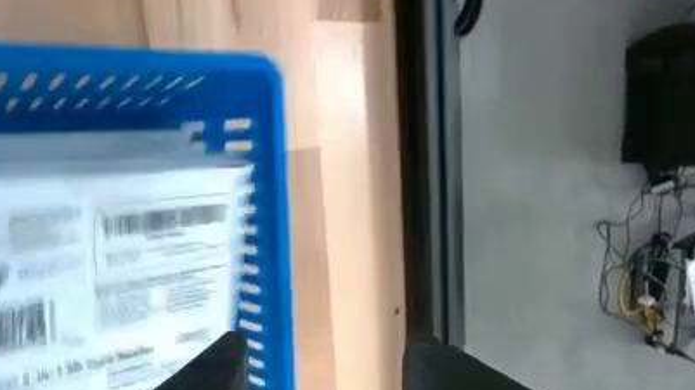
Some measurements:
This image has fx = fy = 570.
- How far apart are the jaw tips and the black frame rail seen at (425, 146)? Measure in cm. Return JSON.
- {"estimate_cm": 19.9}
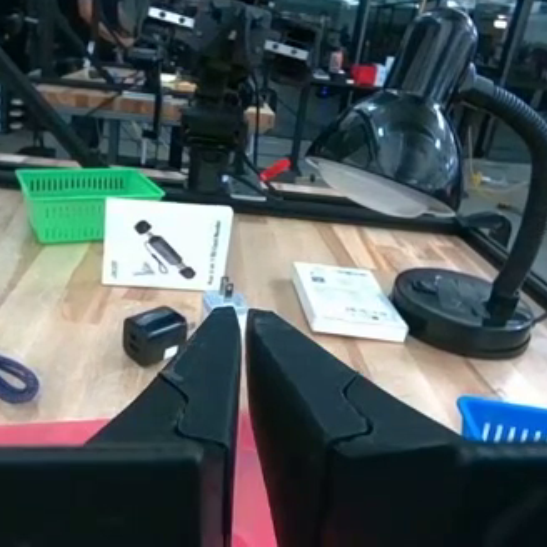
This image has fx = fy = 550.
- How far apart are the jaw tips and the gloss-black lamp seen at (416, 134)? Measure in cm. Return JSON.
- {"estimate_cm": 35.3}
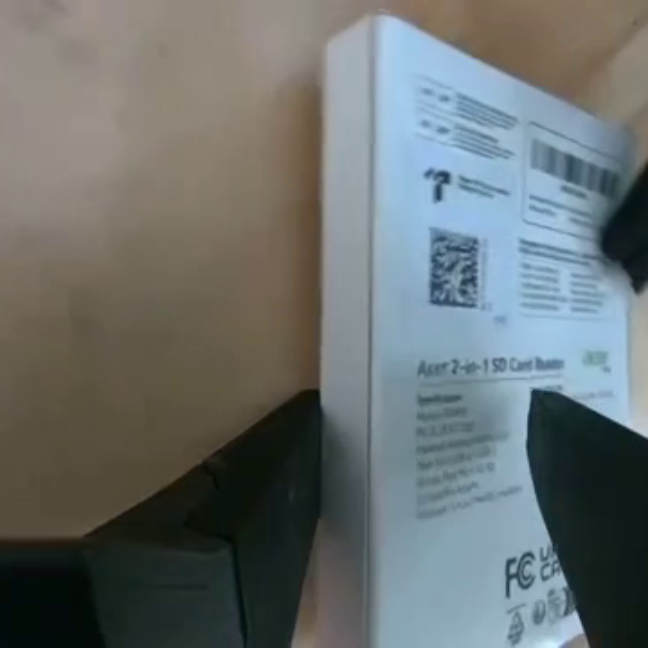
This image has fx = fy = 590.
- How far apart are the jaw tips and the box seen at (459, 324)? Measure in cm. Return JSON.
- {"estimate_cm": 1.8}
